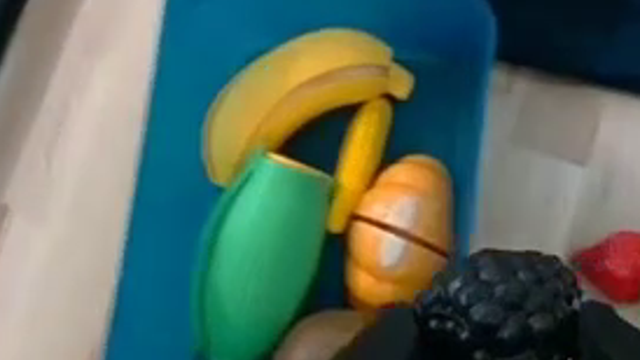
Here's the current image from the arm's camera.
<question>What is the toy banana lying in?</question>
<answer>A blue container</answer>
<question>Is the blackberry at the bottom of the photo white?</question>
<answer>No, it's black.</answer>
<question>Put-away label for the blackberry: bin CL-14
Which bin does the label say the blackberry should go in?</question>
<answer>The blackberry should go in bin CL-14.</answer>
<question>Please tell me the depth of the blackberry near 498,335 as seen from the camera. Say it as you would aloud.</question>
<answer>four inches</answer>
<question>What distance separates the spot near 622,262 from the camera? Say it as you would aloud.</question>
<answer>eleven inches</answer>
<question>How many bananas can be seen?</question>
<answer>One</answer>
